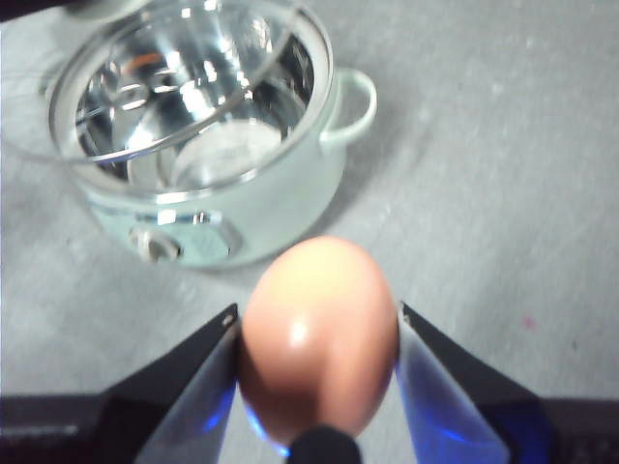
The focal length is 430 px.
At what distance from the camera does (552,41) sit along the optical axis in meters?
0.524

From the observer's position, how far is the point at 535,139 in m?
0.460

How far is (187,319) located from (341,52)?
0.374 metres

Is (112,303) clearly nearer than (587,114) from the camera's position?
Yes

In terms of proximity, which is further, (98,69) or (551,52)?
(551,52)

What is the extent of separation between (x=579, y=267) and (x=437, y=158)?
0.169 metres

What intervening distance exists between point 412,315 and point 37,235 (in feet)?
1.543

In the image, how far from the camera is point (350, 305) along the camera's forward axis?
104mm

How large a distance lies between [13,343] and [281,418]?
41.8 cm

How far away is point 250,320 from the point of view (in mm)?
111

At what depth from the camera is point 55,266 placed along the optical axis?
44.3 centimetres

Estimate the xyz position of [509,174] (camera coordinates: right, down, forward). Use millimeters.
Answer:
(194, -57, 443)

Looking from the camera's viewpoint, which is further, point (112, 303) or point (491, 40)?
point (491, 40)

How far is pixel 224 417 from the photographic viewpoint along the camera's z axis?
0.365 ft

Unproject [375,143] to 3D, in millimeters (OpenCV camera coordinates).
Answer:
(64, -96, 479)

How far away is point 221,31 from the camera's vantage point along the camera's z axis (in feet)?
1.365

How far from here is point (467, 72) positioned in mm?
515
